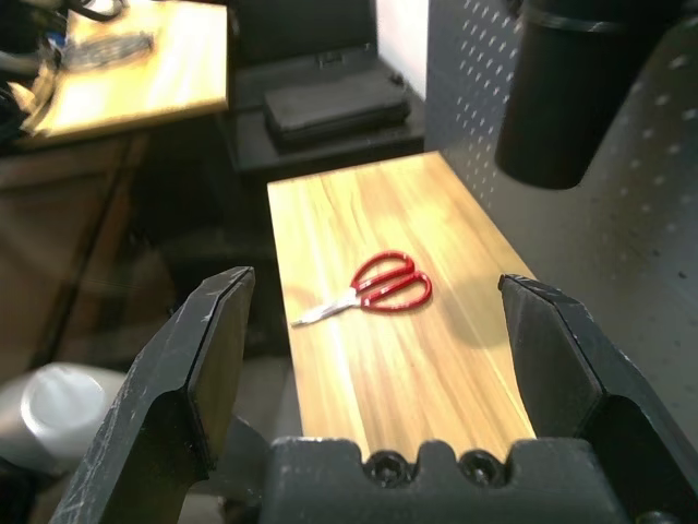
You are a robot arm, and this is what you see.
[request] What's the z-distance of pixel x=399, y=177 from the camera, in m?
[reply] Roughly 0.688 m.
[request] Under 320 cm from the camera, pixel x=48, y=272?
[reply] Yes.
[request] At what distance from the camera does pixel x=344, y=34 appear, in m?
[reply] Roughly 1.495 m.
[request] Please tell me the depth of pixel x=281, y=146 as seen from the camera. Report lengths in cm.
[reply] Roughly 100.2 cm.
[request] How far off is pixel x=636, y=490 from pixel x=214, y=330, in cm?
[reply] Roughly 8.4 cm.
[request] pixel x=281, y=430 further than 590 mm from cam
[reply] Yes.
